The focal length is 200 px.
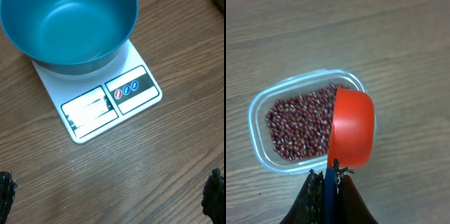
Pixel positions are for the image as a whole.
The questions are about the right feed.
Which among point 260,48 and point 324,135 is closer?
point 324,135

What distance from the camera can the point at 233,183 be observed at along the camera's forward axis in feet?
1.045

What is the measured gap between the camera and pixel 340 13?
35.2cm

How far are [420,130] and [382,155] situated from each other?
0.074 meters

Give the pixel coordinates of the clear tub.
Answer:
[258,111]

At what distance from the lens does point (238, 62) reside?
0.343m

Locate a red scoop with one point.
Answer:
(350, 127)

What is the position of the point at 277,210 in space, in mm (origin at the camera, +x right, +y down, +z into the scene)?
(-95, 154, 313)

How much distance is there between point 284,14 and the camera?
0.353 m

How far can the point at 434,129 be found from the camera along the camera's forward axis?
325mm

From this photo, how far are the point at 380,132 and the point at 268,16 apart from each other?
28.0cm

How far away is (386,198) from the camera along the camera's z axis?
313 millimetres

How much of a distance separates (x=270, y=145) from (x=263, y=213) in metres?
0.119

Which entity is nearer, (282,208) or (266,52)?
(282,208)

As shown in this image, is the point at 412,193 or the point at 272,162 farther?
the point at 412,193

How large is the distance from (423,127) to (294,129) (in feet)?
0.662

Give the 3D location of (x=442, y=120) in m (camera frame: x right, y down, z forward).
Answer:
(0.168, 0.014, 0.327)

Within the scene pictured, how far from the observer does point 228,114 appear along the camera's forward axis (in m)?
0.332

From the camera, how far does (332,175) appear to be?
0.284 feet
